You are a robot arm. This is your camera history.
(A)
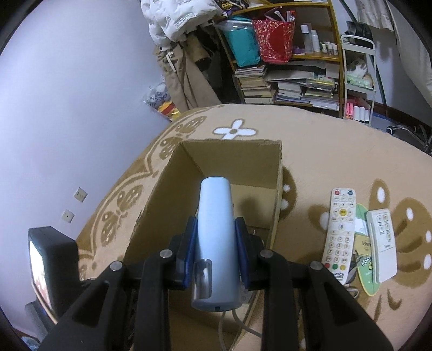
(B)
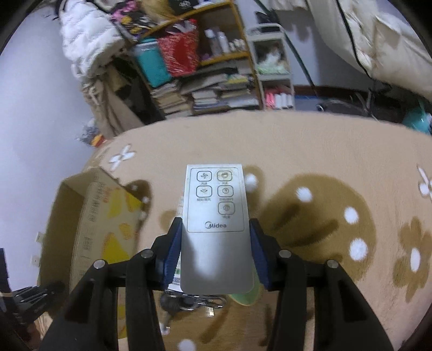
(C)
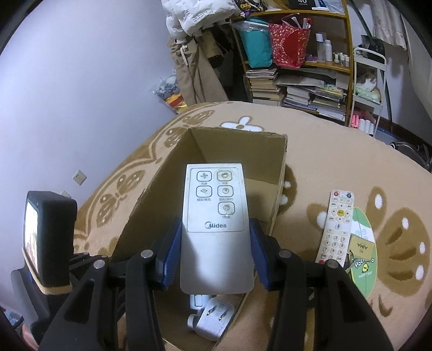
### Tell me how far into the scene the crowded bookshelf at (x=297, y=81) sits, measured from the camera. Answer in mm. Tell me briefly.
It's roughly 787 mm from the lens.

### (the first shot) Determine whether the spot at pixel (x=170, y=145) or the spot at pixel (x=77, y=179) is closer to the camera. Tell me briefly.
The spot at pixel (x=170, y=145) is closer.

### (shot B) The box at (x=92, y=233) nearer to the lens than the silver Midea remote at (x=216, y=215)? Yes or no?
No.

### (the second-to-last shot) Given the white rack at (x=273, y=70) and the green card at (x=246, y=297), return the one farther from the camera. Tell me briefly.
The farther one is the white rack.

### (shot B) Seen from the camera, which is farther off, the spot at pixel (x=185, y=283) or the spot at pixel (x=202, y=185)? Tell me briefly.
The spot at pixel (x=202, y=185) lies farther out.

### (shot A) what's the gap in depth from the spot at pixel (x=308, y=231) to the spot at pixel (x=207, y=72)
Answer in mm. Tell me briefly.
Something like 813 mm.

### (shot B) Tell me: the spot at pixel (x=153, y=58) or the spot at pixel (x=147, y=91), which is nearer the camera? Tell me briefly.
That would be the spot at pixel (x=153, y=58).

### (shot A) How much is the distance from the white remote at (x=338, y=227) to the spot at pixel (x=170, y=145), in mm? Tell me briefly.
Roughly 454 mm in a straight line.

